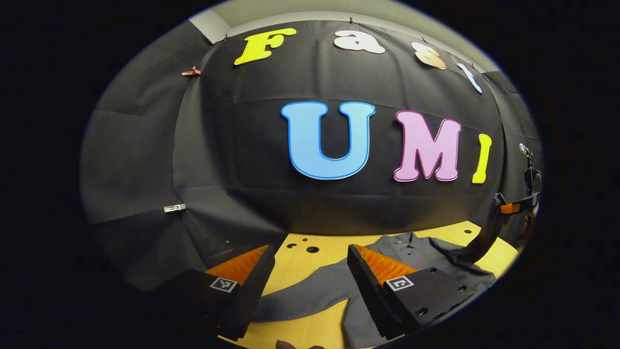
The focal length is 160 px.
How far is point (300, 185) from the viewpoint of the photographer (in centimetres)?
58.0

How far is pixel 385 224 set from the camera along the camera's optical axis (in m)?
0.62

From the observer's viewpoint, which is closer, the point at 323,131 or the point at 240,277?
the point at 240,277

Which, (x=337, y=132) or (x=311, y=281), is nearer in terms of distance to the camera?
(x=311, y=281)

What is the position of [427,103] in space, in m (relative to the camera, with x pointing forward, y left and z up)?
(0.420, -0.480, 0.345)

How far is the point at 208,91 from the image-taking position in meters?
0.50

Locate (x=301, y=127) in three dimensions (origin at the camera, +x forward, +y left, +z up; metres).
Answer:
(0.516, 0.027, 0.199)

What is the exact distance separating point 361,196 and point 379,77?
1.794 ft

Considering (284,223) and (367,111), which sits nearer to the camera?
(367,111)

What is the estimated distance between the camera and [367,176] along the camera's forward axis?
541mm

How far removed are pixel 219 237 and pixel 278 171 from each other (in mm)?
442

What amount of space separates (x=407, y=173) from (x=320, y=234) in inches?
19.16

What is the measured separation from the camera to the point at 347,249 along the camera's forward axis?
56.2 centimetres

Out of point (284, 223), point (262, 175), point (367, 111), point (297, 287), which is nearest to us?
point (297, 287)

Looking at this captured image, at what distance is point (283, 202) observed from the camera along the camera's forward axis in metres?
0.61

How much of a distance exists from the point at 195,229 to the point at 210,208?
133mm

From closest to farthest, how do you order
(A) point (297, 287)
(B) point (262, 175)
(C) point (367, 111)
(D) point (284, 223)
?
1. (A) point (297, 287)
2. (C) point (367, 111)
3. (B) point (262, 175)
4. (D) point (284, 223)

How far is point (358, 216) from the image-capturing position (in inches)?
24.14

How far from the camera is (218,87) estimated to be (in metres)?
0.49

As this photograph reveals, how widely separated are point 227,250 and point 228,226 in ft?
0.47

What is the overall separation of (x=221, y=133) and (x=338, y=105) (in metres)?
0.48

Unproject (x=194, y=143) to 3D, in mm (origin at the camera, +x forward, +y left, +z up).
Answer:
(521, 493, 169)

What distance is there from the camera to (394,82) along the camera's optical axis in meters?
0.43
